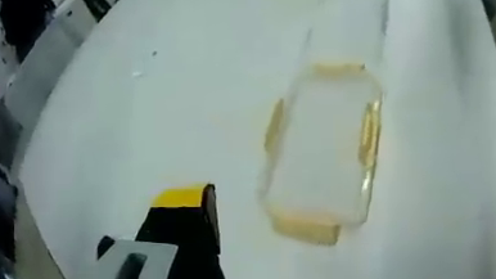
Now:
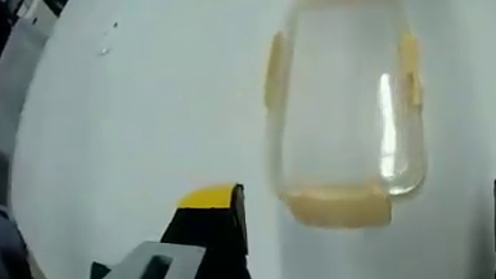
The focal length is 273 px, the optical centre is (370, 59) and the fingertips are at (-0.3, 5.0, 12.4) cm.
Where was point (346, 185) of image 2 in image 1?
[312, 214]
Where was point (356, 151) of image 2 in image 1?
[323, 191]
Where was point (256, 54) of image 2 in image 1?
[264, 106]
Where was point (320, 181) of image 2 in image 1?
[295, 209]
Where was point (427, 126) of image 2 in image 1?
[376, 182]
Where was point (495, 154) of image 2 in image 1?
[437, 210]
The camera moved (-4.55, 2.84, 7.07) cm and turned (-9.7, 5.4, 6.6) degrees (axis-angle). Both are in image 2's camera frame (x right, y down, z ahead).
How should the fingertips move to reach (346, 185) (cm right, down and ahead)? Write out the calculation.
Match in image 1: (312, 214)
Lens distortion: too large to triangulate
Estimated depth: about 16.5 cm
Right of the camera: about -1.5 cm
Down from the camera: about 8.2 cm
From the fingertips = (right, down, depth) - fingertips = (-1.5, 8.2, 16.5) - (-0.3, 5.0, 12.4) = (-1.2, 3.2, 4.1) cm
Between the fingers? no
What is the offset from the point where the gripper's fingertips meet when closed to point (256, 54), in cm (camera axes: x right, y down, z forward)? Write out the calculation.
Match in image 1: (264, 106)
Lens distortion: too large to triangulate
Estimated depth: about 23.1 cm
Right of the camera: about -10.2 cm
Down from the camera: about -0.4 cm
From the fingertips = (right, down, depth) - fingertips = (-10.2, -0.4, 23.1) - (-0.3, 5.0, 12.4) = (-9.9, -5.4, 10.7) cm
Between the fingers? no
